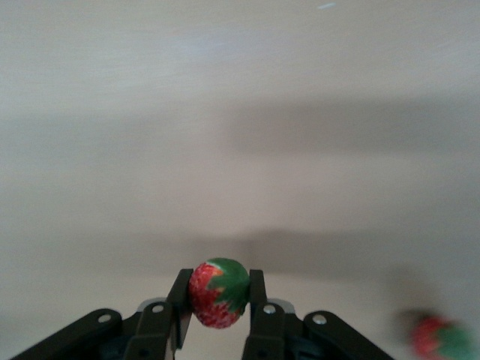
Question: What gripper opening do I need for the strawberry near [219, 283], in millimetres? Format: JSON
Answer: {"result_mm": 28}

